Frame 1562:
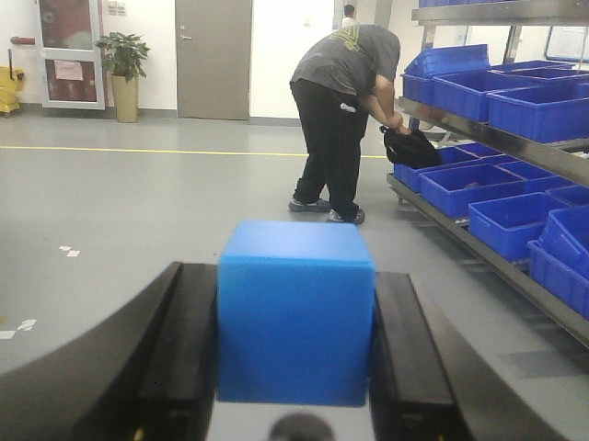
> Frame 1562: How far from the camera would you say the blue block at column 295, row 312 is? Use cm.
around 10 cm
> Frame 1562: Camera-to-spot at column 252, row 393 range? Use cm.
around 11 cm
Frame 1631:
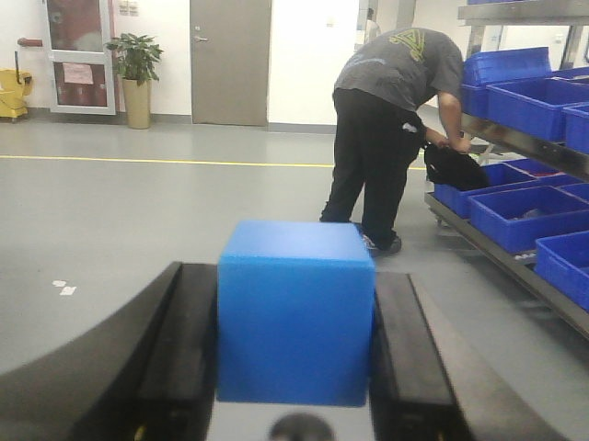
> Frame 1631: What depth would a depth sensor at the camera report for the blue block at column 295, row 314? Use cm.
around 10 cm
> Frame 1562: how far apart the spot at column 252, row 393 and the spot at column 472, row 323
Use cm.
around 197 cm
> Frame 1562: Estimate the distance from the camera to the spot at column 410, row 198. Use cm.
around 271 cm
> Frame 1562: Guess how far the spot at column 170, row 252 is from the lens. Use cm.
around 225 cm
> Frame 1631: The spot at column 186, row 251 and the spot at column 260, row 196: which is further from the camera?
the spot at column 260, row 196
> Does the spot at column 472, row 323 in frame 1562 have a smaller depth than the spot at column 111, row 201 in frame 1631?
yes
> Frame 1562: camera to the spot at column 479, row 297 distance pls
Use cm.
around 205 cm
